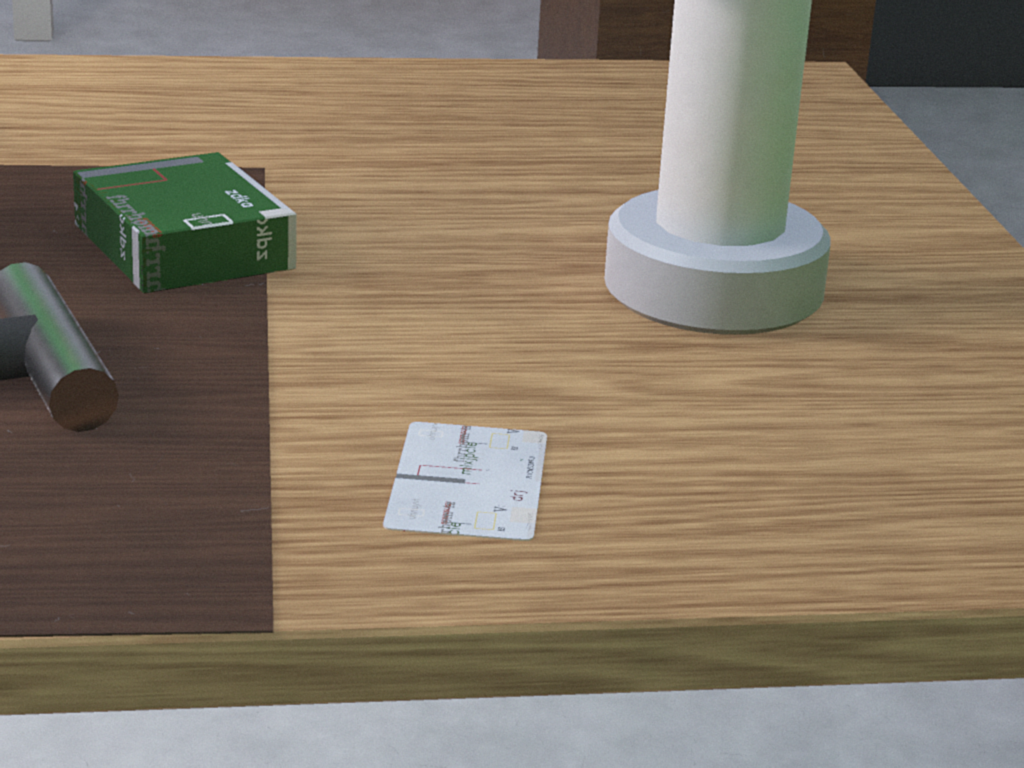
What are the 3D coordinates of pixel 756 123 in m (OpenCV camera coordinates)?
(0.105, -0.112, 0.895)

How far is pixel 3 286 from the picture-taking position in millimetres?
866

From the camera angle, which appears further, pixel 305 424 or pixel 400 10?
pixel 400 10

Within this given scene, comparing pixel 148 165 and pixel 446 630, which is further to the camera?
pixel 148 165

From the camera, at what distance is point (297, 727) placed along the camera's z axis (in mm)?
1893

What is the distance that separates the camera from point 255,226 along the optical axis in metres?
0.937

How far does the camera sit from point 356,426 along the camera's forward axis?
818 millimetres

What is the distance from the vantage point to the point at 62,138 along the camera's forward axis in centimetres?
110.6

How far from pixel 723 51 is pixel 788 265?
0.098m

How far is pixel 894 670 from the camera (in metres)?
0.721

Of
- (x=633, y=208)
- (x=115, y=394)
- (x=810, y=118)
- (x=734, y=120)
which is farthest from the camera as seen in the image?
(x=810, y=118)

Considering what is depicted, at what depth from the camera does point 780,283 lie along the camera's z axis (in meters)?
0.909

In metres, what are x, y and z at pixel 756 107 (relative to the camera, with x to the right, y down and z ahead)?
(0.104, -0.118, 0.892)

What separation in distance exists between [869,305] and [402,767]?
1001mm

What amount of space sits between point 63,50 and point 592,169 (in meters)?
2.801

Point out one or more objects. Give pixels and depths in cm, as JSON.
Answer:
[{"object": "box", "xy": [184, 221], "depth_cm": 92.7}]

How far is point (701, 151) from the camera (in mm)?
903

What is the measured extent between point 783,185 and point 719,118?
0.157 feet
